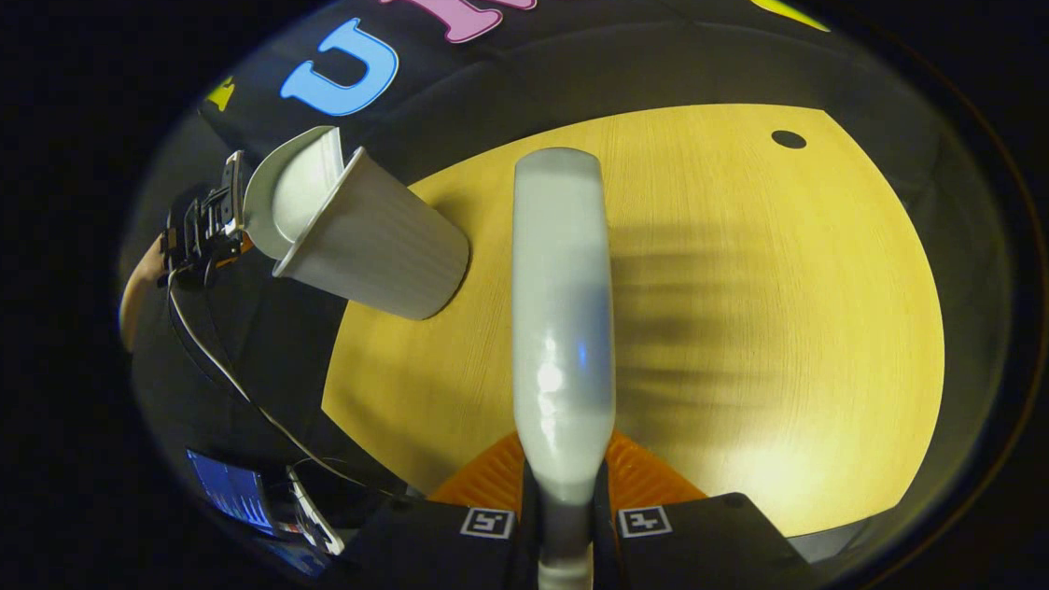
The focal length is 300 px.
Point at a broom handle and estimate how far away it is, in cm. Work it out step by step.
Position in the image: (560, 327)
Endpoints: (513, 394), (614, 392)
Apparent size = √((614 - 513)² + (394 - 392)²) = 101 px
Physical size ≈ 3.5 cm
Depth = focal length × physical size / apparent size = 300 × 3.5 / 101 = 10.4 cm
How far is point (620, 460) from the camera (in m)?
0.104
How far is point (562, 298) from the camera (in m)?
0.098
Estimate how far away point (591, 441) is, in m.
0.095
